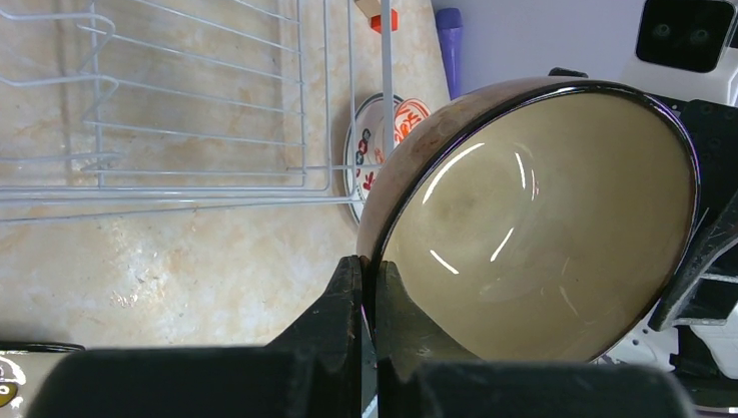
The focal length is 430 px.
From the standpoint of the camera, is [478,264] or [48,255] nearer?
[478,264]

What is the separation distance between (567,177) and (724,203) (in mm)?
90

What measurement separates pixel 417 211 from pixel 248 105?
0.292 metres

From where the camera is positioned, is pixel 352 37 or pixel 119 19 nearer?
pixel 119 19

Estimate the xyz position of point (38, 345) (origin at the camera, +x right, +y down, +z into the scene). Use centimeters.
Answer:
(-20.0, 8.3, 25.8)

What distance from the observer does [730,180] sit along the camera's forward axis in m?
0.204

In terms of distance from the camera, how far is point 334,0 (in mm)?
508

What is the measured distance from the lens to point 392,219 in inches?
4.87

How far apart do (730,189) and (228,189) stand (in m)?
0.352

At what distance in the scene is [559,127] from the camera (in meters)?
0.156

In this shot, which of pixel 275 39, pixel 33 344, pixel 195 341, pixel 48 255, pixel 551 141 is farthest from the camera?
pixel 275 39

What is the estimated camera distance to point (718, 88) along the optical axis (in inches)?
9.15

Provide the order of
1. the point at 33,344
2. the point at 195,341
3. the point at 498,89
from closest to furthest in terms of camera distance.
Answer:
the point at 498,89, the point at 33,344, the point at 195,341

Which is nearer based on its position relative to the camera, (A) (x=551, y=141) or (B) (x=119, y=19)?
(A) (x=551, y=141)

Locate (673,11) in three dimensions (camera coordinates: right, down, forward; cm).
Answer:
(16.0, -10.4, 22.7)

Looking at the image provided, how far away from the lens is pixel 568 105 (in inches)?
5.81

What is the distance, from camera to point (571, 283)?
7.16 inches

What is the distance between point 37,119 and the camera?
10.81 inches

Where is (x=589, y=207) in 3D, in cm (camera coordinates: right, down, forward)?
(8.9, 0.0, 17.4)

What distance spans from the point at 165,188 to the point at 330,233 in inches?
7.98

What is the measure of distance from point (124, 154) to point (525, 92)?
0.976ft

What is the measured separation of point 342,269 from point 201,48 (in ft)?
1.033

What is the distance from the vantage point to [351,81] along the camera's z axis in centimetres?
52.9
